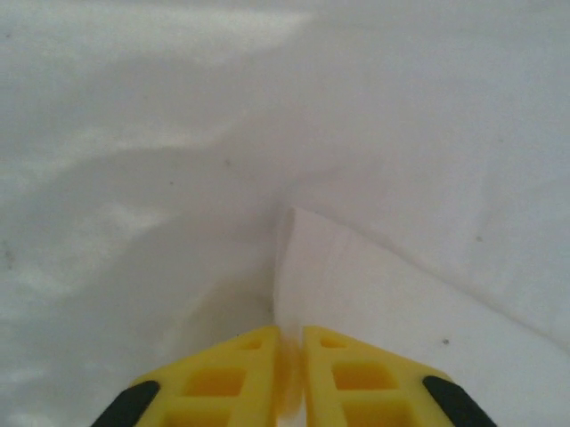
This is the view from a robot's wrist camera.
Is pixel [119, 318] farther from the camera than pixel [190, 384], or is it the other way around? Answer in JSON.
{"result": "pixel [119, 318]"}

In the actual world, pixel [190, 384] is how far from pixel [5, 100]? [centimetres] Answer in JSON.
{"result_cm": 8.9}

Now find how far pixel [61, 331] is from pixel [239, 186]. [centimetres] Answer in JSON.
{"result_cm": 6.8}

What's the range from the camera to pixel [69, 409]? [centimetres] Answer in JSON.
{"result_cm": 10.5}

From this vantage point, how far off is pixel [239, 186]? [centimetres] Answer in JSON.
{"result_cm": 10.9}

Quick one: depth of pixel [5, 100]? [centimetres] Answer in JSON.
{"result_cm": 9.3}

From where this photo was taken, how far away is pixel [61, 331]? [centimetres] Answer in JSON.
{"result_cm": 10.2}

